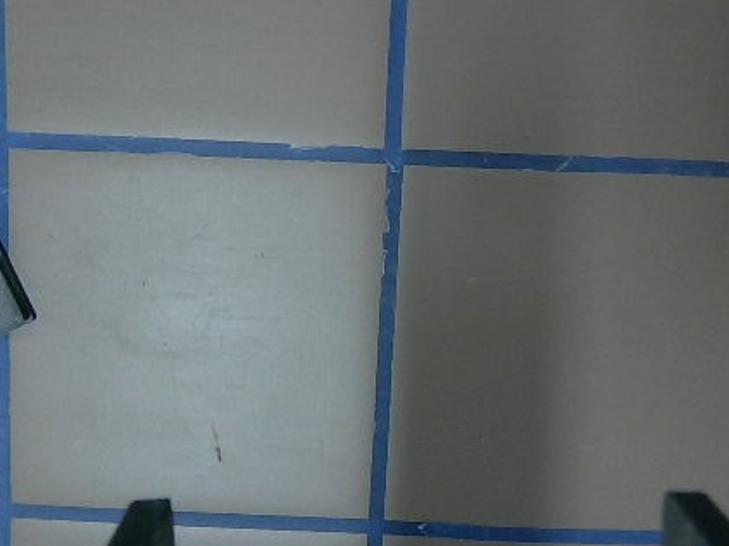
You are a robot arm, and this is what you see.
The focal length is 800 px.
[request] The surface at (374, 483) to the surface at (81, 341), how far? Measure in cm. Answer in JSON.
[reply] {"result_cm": 20.7}
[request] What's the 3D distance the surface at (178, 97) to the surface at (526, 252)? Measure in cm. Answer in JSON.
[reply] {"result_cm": 23.3}
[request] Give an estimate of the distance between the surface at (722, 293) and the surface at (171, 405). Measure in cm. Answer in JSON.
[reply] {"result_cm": 35.3}
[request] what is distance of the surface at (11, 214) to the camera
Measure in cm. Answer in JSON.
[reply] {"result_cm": 48.8}
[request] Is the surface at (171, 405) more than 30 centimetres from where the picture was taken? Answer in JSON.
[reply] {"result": true}
